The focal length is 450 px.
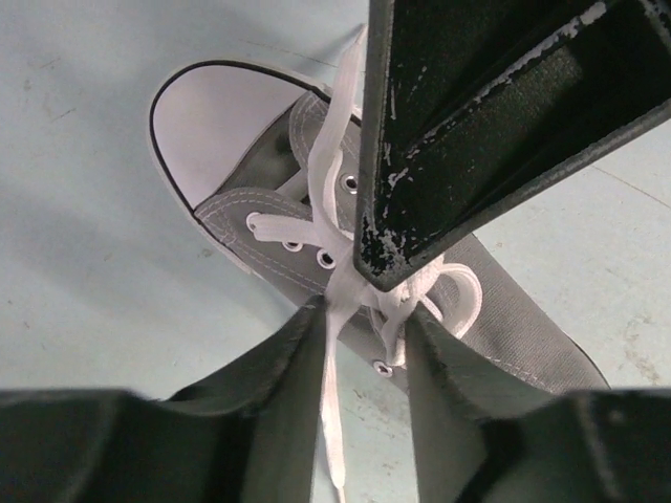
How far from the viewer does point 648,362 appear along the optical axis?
205 mm

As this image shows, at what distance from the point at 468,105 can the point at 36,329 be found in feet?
0.825

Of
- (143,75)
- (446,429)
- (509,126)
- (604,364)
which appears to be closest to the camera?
(446,429)

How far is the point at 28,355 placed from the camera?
0.248m

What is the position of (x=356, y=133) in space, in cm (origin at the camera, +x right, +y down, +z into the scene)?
(1.0, -5.1, 19.4)

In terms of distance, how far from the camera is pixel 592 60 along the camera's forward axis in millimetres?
84

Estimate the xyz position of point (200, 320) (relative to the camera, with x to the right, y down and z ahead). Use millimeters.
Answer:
(-68, 35, 235)

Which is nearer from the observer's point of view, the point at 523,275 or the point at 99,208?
the point at 523,275

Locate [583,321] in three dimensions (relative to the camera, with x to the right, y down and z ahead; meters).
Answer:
(0.121, 0.034, 0.210)

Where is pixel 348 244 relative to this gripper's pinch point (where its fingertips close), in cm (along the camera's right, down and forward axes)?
(-0.4, -2.0, 1.1)

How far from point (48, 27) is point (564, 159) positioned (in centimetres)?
27.6

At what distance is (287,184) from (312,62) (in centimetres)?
8.3

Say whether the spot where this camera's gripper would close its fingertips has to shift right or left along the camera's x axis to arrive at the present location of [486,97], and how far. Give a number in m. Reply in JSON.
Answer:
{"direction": "right", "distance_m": 0.022}

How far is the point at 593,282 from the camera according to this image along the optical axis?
0.209 m

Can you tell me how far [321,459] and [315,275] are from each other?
0.103 meters

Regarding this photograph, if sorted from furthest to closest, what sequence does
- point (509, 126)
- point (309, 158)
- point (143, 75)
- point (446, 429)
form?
point (143, 75)
point (309, 158)
point (509, 126)
point (446, 429)

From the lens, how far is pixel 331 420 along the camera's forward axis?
0.221m

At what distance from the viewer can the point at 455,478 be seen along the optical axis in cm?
6.2

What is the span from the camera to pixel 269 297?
23.1cm

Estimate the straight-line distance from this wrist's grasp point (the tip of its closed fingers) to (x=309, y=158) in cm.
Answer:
6.4

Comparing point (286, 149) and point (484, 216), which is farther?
point (286, 149)

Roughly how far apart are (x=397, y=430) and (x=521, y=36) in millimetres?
188

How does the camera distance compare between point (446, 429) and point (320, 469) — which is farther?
point (320, 469)

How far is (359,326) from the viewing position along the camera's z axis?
0.173 meters

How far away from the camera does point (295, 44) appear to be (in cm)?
23.2

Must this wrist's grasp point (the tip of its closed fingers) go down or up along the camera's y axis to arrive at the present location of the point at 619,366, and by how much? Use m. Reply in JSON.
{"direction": "down", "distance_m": 0.038}
